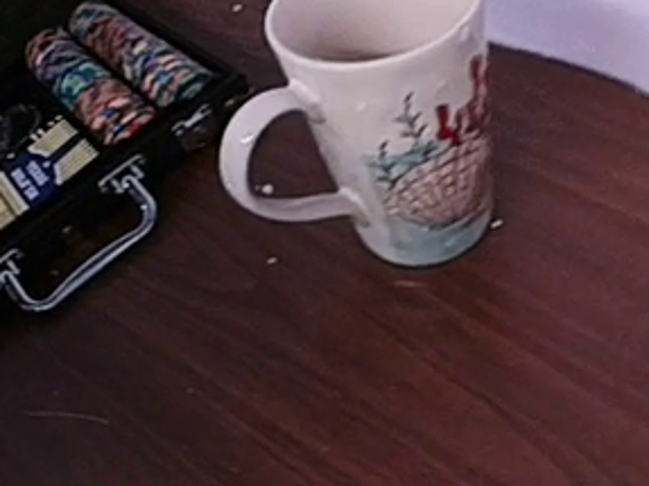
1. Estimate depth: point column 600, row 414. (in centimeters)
about 32.0 centimeters
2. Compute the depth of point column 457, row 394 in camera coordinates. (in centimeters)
about 34.4 centimeters
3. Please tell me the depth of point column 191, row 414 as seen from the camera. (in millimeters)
about 370 millimeters
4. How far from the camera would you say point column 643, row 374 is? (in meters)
about 0.327 meters
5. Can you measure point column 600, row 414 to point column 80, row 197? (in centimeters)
about 31.8 centimeters
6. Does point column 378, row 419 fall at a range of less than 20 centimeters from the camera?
no
